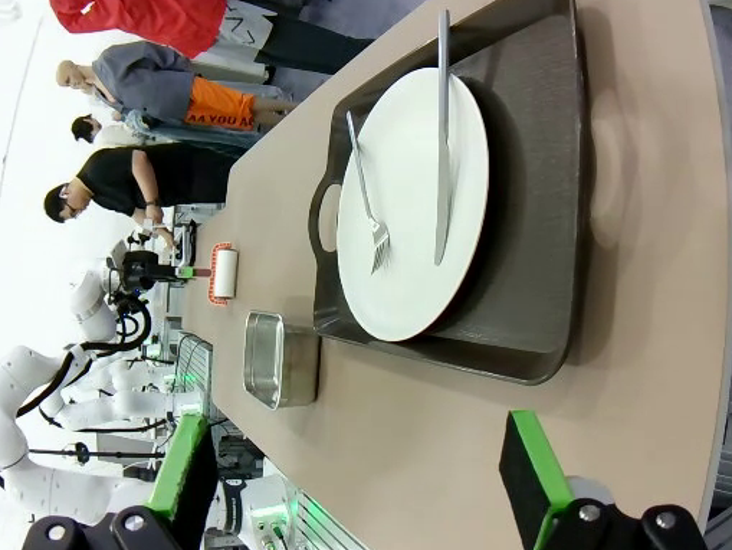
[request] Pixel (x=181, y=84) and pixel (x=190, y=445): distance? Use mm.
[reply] 3329 mm
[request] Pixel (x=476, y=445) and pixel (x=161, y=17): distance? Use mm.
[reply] 2304 mm
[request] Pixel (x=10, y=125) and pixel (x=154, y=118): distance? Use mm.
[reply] 2121 mm
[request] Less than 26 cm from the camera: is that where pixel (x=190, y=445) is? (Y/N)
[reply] Y
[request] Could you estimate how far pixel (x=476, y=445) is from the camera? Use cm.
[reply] 38.8 cm
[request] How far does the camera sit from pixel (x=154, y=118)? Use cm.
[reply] 315.6 cm
